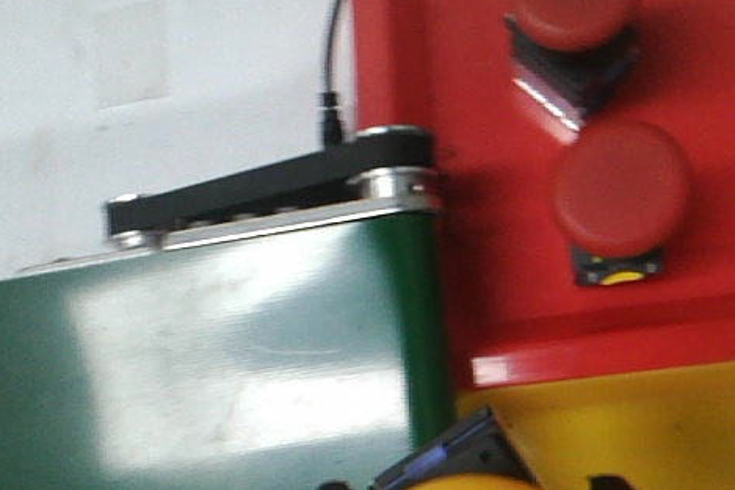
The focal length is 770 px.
Input: So the gripper opens to 20 mm. Is the round red mushroom-capped button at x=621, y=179 too wide for it? (Y/N)
Output: Y.
Input: which direction does the round red mushroom-capped button have to move sideways to be centered in the pic?
Output: Left.
